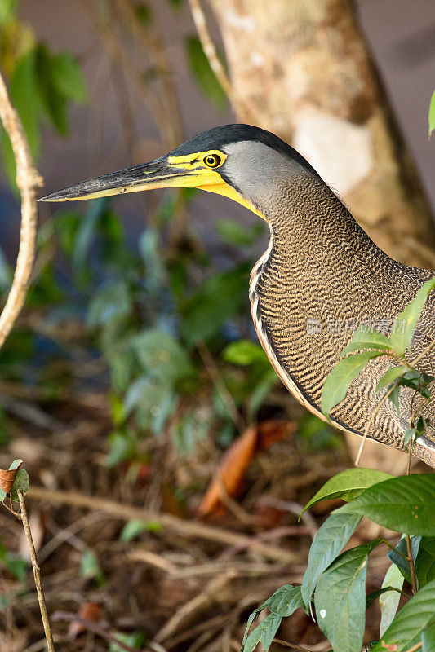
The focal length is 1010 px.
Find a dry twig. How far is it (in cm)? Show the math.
Position in the image: (164, 521)
Opposite edges: (29, 489), (296, 555)
Apparent size = √((296 − 29)² + (555 − 489)²) = 275 px
Actual size ≈ 24.2 cm
Distance = focal length × actual size / apparent size = 1010 × 24.2 / 275 = 88.9 cm
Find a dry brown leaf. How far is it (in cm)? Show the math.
Position in the image: (229, 471)
Opposite edges: (202, 516), (256, 426)
Apparent size = √((256 − 202)² + (516 − 426)²) = 105 px
Actual size ≈ 9.8 cm
Distance = focal length × actual size / apparent size = 1010 × 9.8 / 105 = 94.3 cm
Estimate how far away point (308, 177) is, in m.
0.521
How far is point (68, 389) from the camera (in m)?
1.302
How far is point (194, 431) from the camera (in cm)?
100.5
